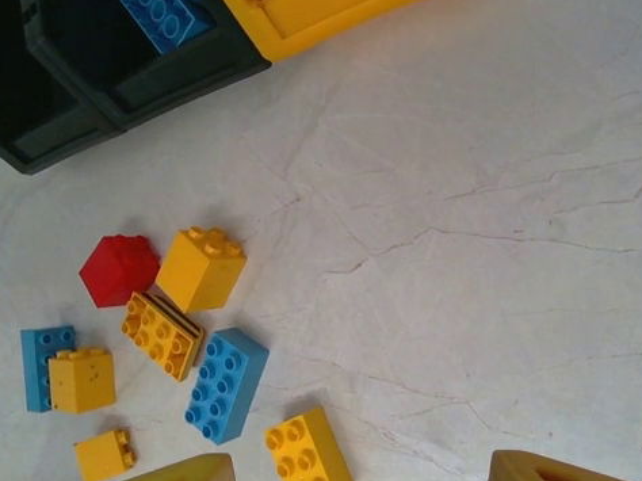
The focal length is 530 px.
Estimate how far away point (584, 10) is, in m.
0.221
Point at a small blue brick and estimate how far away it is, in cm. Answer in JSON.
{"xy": [229, 374], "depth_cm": 31.3}
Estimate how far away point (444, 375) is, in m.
0.263
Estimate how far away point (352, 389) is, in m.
0.291
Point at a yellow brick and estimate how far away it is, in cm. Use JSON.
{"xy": [202, 264], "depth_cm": 30.2}
